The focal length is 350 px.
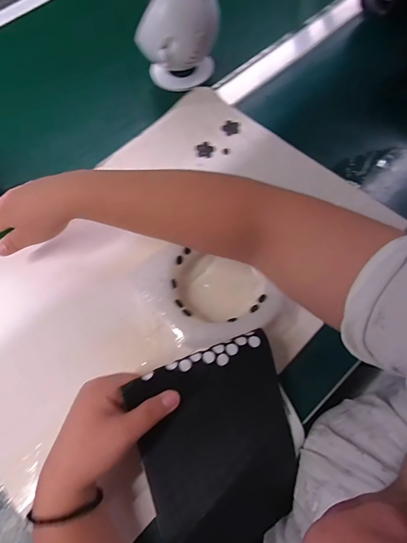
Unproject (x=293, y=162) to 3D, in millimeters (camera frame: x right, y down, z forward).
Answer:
(113, -138, 436)

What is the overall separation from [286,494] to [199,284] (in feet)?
0.737

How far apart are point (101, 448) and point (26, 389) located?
0.485 ft

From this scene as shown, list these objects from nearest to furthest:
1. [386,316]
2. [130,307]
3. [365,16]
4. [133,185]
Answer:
[386,316] < [133,185] < [130,307] < [365,16]

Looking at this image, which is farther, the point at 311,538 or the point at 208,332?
the point at 208,332

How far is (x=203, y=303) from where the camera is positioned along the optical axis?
0.377 m

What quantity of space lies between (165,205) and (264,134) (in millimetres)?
215

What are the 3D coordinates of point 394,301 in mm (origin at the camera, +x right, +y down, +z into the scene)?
(117, 18, 212)

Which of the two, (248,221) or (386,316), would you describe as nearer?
(386,316)

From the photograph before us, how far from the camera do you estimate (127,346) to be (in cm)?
36.5

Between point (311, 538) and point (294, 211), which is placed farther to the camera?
point (294, 211)

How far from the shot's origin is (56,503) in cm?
24.9

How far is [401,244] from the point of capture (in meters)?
0.222

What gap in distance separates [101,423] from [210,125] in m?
0.397

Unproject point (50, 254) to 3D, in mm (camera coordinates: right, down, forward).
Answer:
(-182, -21, 411)

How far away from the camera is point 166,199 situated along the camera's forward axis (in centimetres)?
33.5

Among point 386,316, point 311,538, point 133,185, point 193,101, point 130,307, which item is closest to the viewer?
point 311,538

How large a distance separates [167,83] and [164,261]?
1.075 feet

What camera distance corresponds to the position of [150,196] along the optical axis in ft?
1.116

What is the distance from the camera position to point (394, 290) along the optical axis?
21.3cm

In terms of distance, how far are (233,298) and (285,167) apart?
18.7cm

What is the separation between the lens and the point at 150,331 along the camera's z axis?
365mm

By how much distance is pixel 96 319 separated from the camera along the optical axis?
38.1 cm
